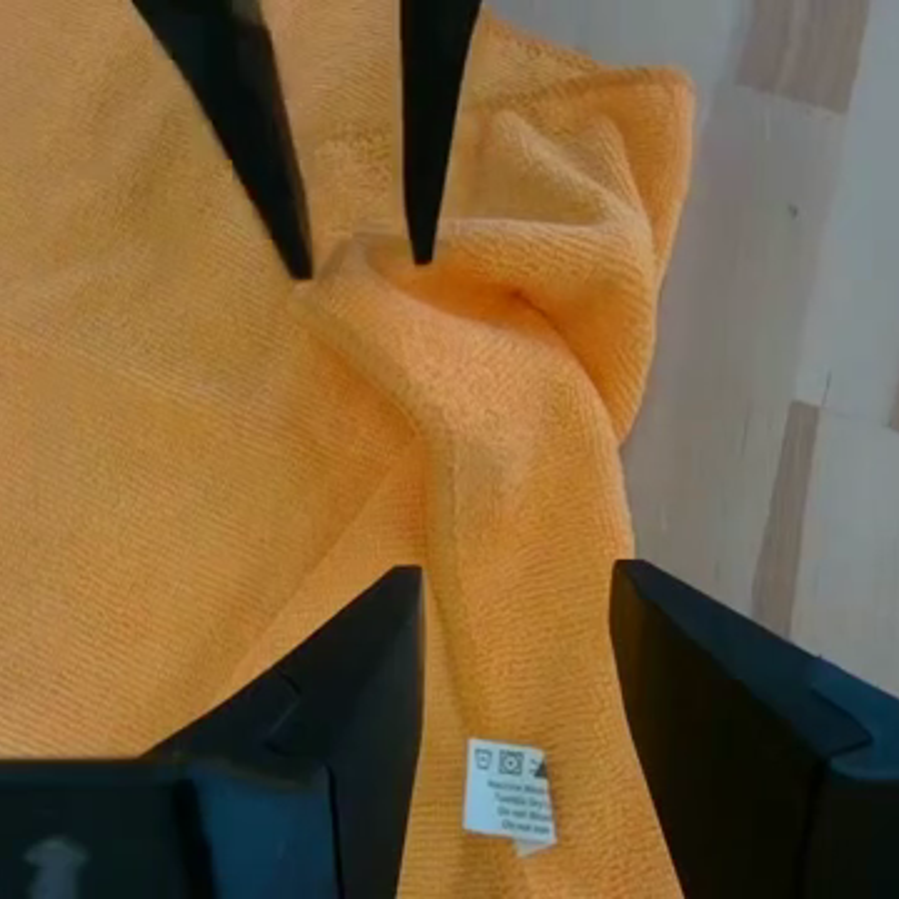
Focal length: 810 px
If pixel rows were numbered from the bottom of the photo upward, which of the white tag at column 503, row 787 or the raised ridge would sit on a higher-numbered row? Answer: the raised ridge
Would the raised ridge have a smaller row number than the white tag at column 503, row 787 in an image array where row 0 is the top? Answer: yes
